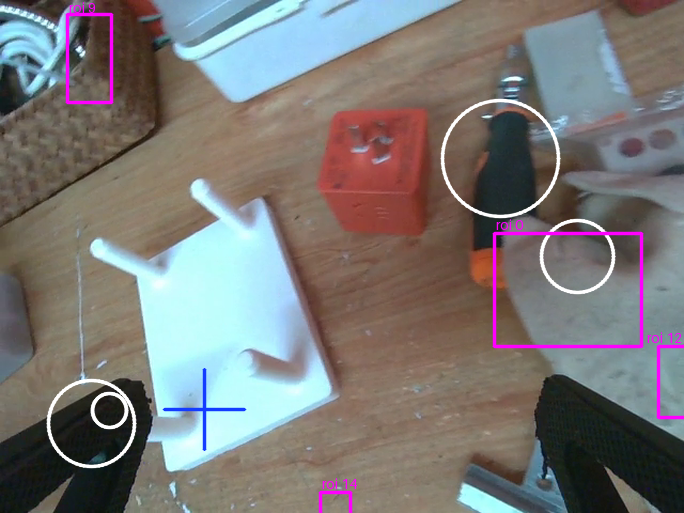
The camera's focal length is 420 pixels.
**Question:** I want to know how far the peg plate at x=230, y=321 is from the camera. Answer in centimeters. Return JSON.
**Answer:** {"estimate_cm": 28.6}

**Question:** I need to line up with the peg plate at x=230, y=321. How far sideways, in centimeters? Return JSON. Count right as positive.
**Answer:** {"right_cm": -7.8}

